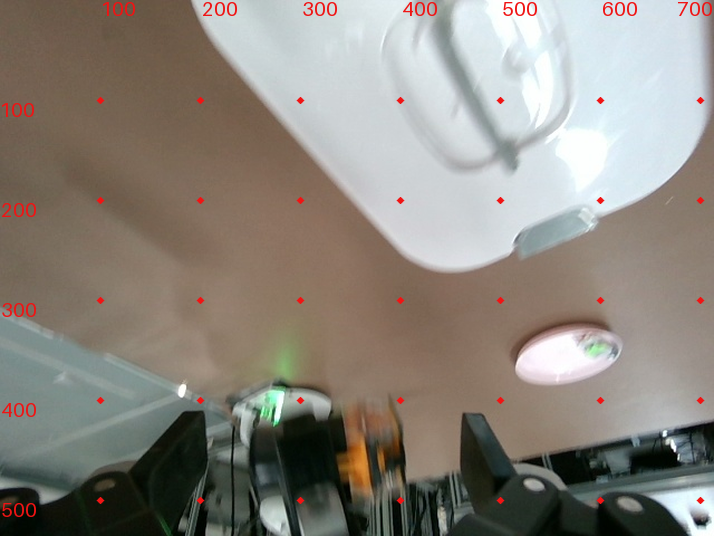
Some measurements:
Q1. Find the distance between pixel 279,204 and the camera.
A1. 0.527m.

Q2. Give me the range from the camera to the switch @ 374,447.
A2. 0.338m.

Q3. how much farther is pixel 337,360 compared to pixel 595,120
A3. 0.516m.

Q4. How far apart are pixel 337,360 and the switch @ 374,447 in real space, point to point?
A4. 0.470m.

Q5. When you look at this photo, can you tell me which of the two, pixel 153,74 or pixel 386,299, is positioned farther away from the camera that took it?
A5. Pixel 386,299.

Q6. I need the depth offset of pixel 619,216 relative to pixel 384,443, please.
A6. 0.197m.

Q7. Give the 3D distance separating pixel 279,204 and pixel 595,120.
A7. 0.351m.

